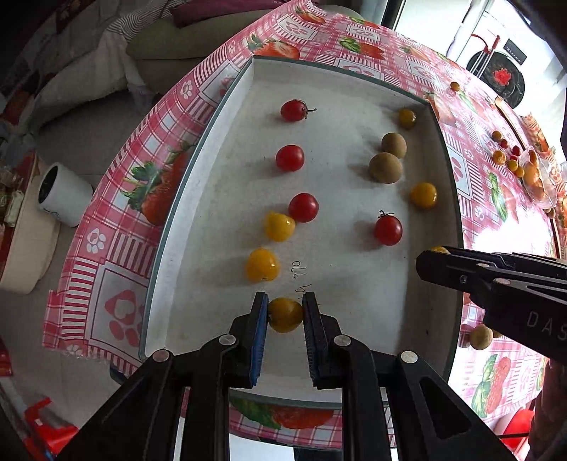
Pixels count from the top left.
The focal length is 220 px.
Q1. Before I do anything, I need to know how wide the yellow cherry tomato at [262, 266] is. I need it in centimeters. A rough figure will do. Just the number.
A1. 2

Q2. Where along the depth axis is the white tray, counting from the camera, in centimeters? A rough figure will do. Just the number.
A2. 15

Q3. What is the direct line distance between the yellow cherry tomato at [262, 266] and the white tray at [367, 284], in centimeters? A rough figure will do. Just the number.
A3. 8

